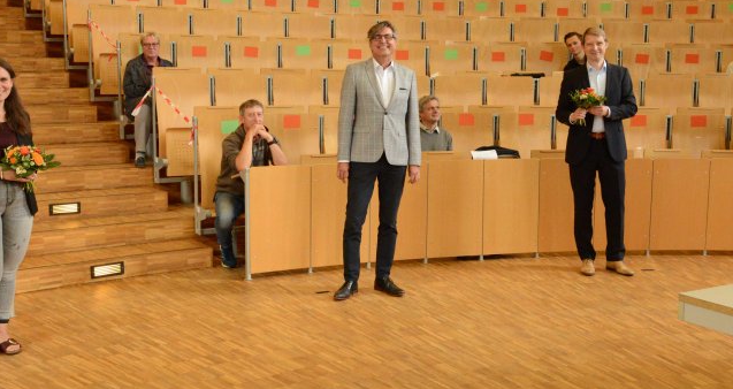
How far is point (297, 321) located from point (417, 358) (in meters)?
0.58

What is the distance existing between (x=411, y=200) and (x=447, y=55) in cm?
207

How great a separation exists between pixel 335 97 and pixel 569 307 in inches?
82.7

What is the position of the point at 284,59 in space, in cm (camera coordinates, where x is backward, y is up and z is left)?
(-566, 86, 52)

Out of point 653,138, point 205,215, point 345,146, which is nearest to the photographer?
point 345,146

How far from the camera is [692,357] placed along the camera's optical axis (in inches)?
118

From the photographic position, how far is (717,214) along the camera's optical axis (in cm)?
466

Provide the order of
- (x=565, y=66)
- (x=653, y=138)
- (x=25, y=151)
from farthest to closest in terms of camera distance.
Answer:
(x=565, y=66), (x=653, y=138), (x=25, y=151)

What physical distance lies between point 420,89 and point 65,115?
211 cm

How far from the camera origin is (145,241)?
4191 millimetres

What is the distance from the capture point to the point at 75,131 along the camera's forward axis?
4.91m

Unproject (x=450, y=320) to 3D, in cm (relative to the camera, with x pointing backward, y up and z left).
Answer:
(-337, -47, -31)

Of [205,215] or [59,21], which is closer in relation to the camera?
[205,215]

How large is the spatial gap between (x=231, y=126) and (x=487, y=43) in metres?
2.67

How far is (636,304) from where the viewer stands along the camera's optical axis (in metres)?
3.67

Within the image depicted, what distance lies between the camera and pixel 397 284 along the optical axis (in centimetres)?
391

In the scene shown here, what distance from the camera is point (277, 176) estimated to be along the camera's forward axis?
3978 mm

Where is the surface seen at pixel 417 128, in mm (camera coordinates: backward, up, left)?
(-3635, 268, -203)

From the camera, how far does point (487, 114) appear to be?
492 cm

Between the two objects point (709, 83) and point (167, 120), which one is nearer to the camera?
point (167, 120)

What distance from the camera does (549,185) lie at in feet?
14.9

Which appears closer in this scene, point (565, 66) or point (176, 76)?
point (176, 76)

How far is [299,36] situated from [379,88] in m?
2.89
